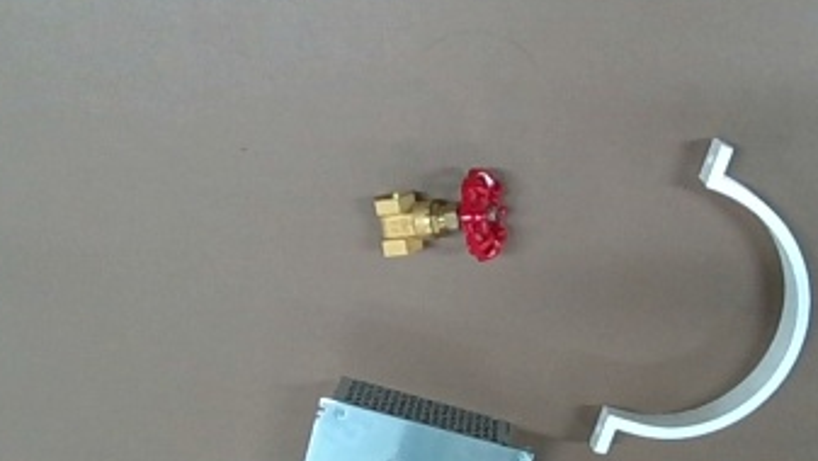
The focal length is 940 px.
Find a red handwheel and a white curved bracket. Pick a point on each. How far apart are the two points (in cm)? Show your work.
Red handwheel: pixel (481, 212), depth ~ 51.7 cm
White curved bracket: pixel (671, 428), depth ~ 56.4 cm
Gap in the image plane ~ 17.1 cm
Depth gap = 56.4 - 51.7 = 4.7 cm
Distance = sqrt(gap in the image plane**2 + depth gap**2) = sqrt(17.1**2 + 4.7**2) = 17.7 cm
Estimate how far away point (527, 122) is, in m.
0.55
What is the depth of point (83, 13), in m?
0.54
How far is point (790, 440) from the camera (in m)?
0.59
